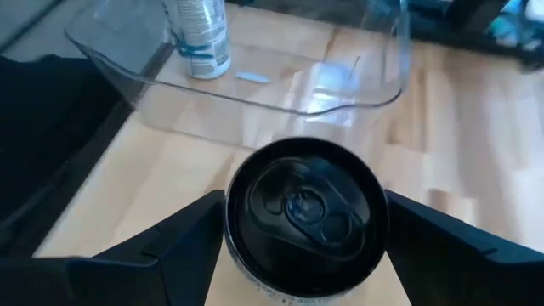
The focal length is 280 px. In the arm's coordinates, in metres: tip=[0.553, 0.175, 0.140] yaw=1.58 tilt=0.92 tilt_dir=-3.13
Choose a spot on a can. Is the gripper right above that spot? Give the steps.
Can: at (200, 34)
Going straight down, the gripper lands at: (303, 199)
Offset right in the image ≈ -0.086 m
Offset up in the image ≈ 0.196 m
Image right, in the arm's axes = (cos(yaw), sin(yaw)) = (cos(1.58), sin(1.58)) = (-0.009, 1.000)
Image up, in the arm's axes = (-sin(yaw), cos(yaw)) = (-1.000, -0.009)
Move = offset right * image right + offset up * image up = -0.086 * (-0.009, 1.000) + 0.196 * (-1.000, -0.009) = (-0.195, -0.088) m
Goal = tip + move = (0.553, 0.175) + (-0.195, -0.088) = (0.358, 0.087) m
Length of the move = sqrt((-0.195)^2 + (-0.088)^2) = 0.214 m
Lined up (within 0.02 m)? 0.214 >= 0.02, so no
